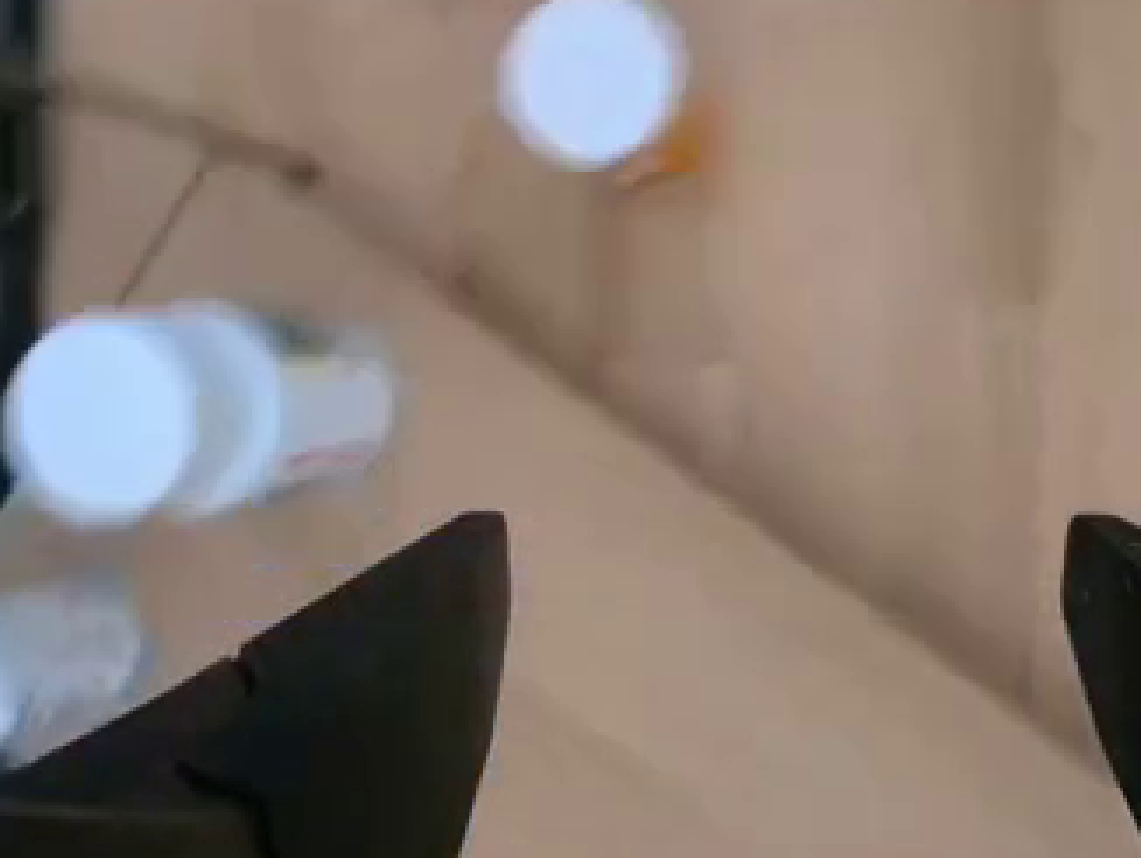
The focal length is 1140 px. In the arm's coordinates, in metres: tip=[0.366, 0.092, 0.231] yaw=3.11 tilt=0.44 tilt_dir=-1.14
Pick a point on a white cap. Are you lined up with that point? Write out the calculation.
White cap: at (596, 54)
Going straight down, the gripper lands at: (888, 451)
Gap right in the image: about -0.071 m
Gap up in the image: about 0.103 m
Image right, in the arm's axes = (cos(yaw), sin(yaw)) = (cos(3.11), sin(3.11)) = (-1.000, 0.032)
Image up, in the arm's axes = (-sin(yaw), cos(yaw)) = (-0.032, -1.000)
Move = gap right * image right + gap up * image up = -0.071 * (-1.000, 0.032) + 0.103 * (-0.032, -1.000) = (0.068, -0.105) m
New position = tip + move = (0.366, 0.092) + (0.068, -0.105) = (0.434, -0.013) m
Length of the move = sqrt(0.068^2 + (-0.105)^2) = 0.125 m
Lined up (within 0.02 m)? 0.125 >= 0.02, so no
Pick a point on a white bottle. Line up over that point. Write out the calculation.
White bottle: at (190, 407)
Going straight down, the gripper lands at: (888, 451)
Gap right in the image: about -0.134 m
Gap up in the image: about 0.013 m
Image right, in the arm's axes = (cos(yaw), sin(yaw)) = (cos(3.11), sin(3.11)) = (-1.000, 0.032)
Image up, in the arm's axes = (-sin(yaw), cos(yaw)) = (-0.032, -1.000)
Move = gap right * image right + gap up * image up = -0.134 * (-1.000, 0.032) + 0.013 * (-0.032, -1.000) = (0.134, -0.017) m
New position = tip + move = (0.366, 0.092) + (0.134, -0.017) = (0.500, 0.075) m
Length of the move = sqrt(0.134^2 + (-0.017)^2) = 0.135 m
Lined up to begin with (within 0.02 m)? 0.135 >= 0.02, so no
